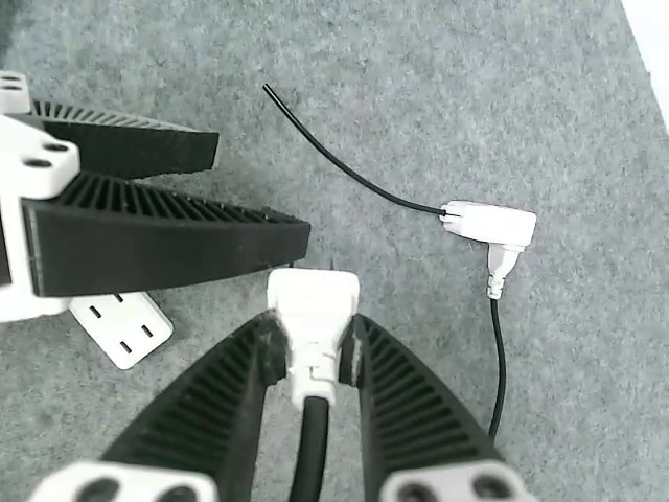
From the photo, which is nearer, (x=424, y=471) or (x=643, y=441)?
(x=424, y=471)

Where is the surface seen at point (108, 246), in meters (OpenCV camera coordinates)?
(-0.052, -0.001, 0.105)

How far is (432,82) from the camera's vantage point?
298 mm

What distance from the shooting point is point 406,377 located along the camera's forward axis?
0.339 feet

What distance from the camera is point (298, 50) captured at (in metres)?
0.271

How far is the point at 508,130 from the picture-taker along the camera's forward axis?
12.46 inches

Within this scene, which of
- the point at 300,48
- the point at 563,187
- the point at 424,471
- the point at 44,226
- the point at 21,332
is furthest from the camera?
the point at 563,187

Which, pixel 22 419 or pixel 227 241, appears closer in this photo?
pixel 227 241

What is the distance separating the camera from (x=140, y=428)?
83 mm

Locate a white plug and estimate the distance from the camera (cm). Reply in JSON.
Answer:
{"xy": [312, 303], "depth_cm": 12.3}

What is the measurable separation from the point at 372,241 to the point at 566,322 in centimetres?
15.7

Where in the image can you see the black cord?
(309, 450)

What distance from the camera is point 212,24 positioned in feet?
0.841

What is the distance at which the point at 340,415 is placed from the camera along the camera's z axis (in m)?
0.280

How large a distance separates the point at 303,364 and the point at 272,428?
166 mm

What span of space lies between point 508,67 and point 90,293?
0.979ft

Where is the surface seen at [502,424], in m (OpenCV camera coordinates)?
(0.106, 0.115, 0.316)

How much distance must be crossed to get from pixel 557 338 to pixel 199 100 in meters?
0.278

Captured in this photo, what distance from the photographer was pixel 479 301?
1.017ft
